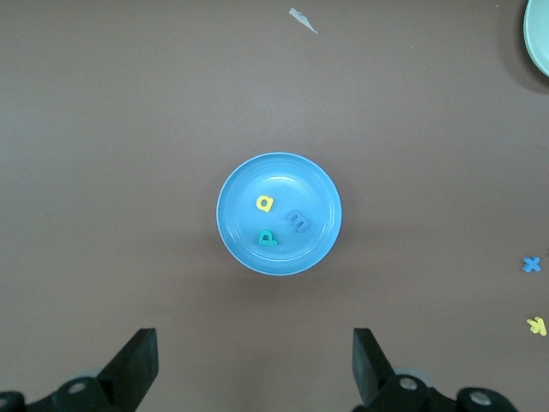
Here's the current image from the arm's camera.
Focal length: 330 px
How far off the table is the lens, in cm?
Roughly 54.8 cm.
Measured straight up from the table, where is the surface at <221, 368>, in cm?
Roughly 0.0 cm.
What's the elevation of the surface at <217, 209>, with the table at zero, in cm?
Roughly 2.8 cm.
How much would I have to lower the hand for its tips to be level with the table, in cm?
Roughly 39.4 cm.
